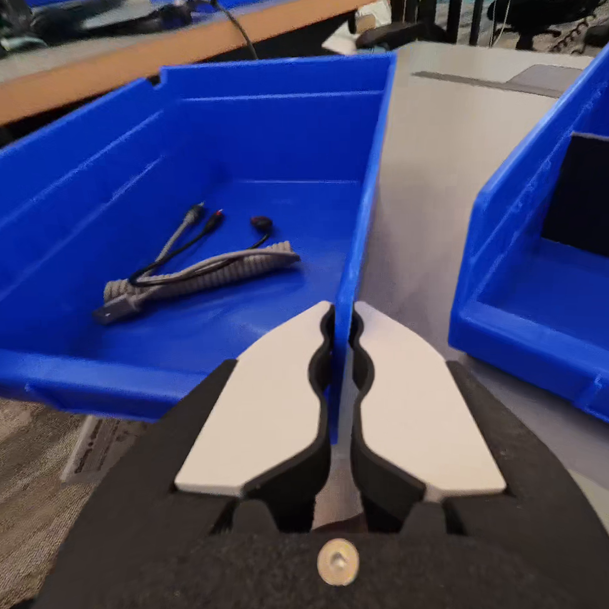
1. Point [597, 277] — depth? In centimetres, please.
21.2 cm, roughly.
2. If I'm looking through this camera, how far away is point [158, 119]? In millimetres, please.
Approximately 317 mm.
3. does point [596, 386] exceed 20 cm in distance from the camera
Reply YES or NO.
NO
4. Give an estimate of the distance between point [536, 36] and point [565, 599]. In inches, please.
Best guess: 126.4 in.
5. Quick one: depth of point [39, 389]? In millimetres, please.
Around 155 mm.
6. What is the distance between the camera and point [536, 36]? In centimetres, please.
221.3 cm from the camera.
